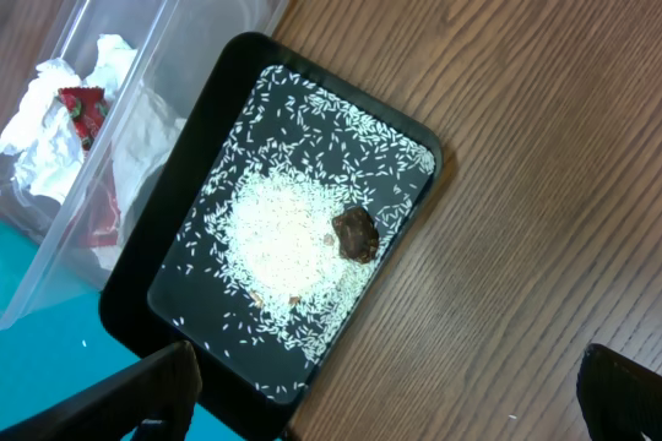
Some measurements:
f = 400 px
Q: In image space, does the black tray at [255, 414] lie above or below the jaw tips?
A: below
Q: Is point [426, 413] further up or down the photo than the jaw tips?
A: down
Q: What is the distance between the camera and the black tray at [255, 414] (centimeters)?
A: 32.7
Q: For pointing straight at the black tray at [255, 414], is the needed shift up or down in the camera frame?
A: down
